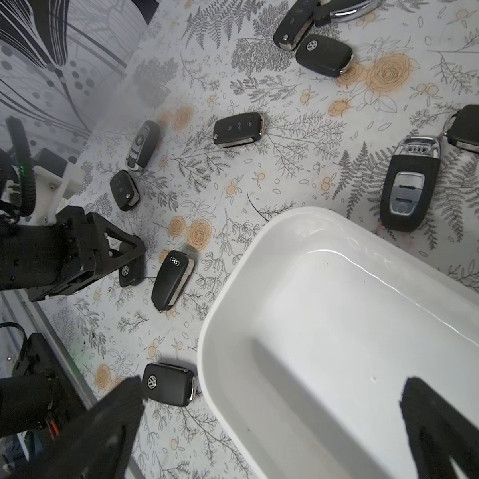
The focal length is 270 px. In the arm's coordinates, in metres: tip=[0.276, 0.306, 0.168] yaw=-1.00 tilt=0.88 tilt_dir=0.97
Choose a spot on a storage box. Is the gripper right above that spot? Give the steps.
Storage box: pixel (348, 311)
Where the gripper would land: (348, 363)
Error right in the image: about 0.003 m
Error up in the image: about 0.038 m
Image right, in the arm's axes = (cos(yaw), sin(yaw)) = (cos(-1.00), sin(-1.00)) = (0.540, -0.841)
Image up, in the arm's axes = (-sin(yaw), cos(yaw)) = (0.841, 0.540)
Move = error right * image right + error up * image up = 0.003 * (0.540, -0.841) + 0.038 * (0.841, 0.540) = (0.034, 0.018) m
Target = tip + move = (0.276, 0.306) + (0.034, 0.018) = (0.310, 0.324) m
Length of the move = sqrt(0.034^2 + 0.018^2) = 0.038 m
Lined up (within 0.02 m)? 0.038 >= 0.02, so no
